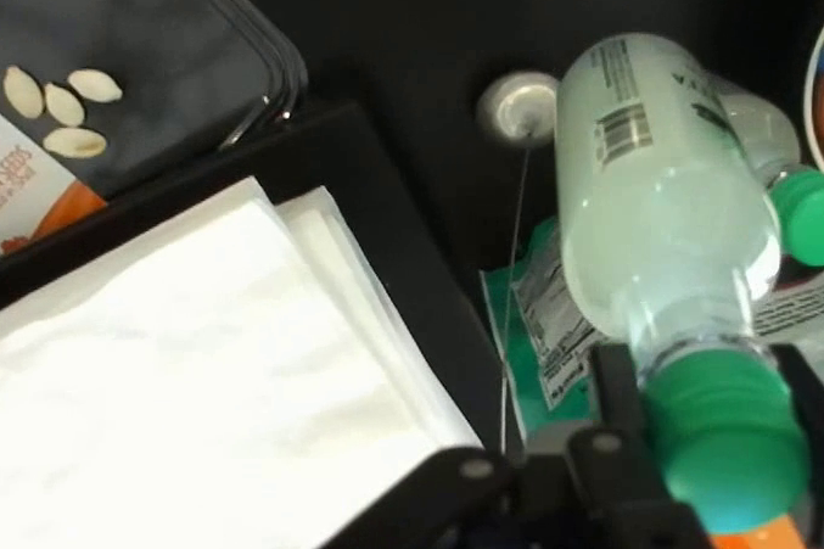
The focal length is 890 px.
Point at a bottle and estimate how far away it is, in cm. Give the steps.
Location: (672, 258)
Edge pixels: (594, 325), (778, 237)
Size in the image = √((778 - 594)² + (325 - 237)²) = 204 px
Real size ≈ 4.5 cm
Distance = focal length · real size / size in the image = 890 · 4.5 / 204 = 19.6 cm
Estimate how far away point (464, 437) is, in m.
0.36
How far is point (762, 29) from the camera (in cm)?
40.2
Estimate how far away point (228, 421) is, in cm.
32.9
